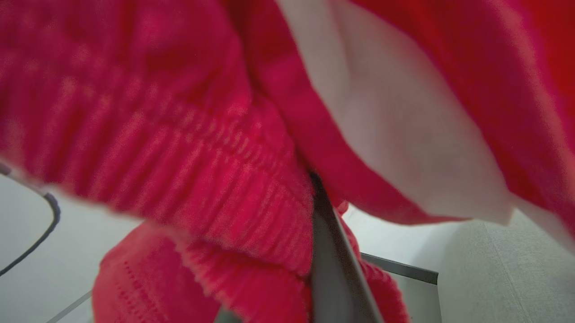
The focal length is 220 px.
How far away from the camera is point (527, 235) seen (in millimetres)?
338

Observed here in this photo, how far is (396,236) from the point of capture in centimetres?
59.5

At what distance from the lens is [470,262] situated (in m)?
0.385

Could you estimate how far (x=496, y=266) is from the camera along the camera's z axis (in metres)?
0.323

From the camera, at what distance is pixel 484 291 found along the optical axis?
318mm

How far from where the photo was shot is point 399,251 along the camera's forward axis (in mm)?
606

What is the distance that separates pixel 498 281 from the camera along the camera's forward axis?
0.995ft

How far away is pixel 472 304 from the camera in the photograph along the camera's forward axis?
1.085ft

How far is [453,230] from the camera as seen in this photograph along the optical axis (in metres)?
0.514
